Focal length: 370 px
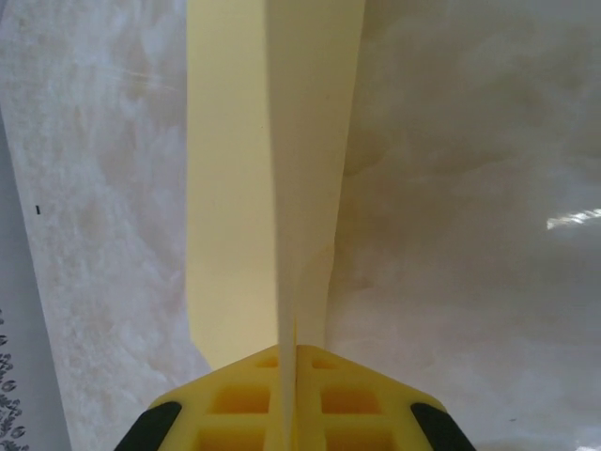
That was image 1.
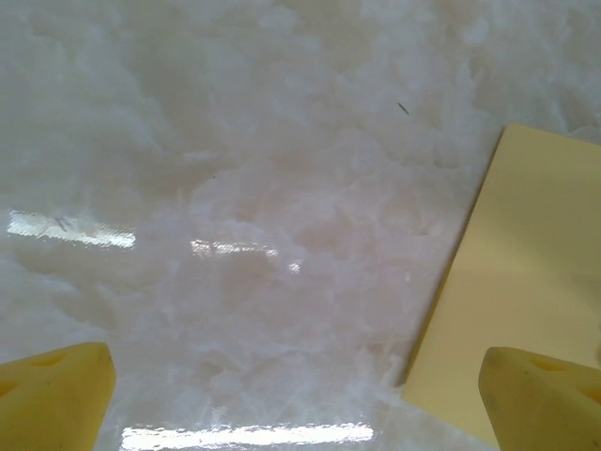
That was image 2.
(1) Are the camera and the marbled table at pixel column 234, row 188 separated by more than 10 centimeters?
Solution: yes
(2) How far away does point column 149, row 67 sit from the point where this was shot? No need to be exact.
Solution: 17 centimeters
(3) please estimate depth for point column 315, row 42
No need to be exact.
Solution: 20 centimeters
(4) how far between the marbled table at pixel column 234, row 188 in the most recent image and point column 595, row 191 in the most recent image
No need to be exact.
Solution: 20 centimeters
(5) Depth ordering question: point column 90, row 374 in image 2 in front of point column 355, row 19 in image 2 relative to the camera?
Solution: yes
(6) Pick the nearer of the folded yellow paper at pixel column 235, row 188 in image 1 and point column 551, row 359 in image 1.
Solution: point column 551, row 359 in image 1
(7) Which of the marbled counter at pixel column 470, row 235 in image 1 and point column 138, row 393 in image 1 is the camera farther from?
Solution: point column 138, row 393 in image 1
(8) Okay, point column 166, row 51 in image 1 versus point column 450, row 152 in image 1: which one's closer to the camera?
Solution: point column 450, row 152 in image 1
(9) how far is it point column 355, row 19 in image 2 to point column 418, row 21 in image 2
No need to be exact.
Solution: 4 centimeters
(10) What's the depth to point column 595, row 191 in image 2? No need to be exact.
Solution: 21 centimeters
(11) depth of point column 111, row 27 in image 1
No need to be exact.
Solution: 24 centimeters
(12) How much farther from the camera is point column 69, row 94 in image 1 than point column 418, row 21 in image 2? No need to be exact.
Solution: 8 centimeters
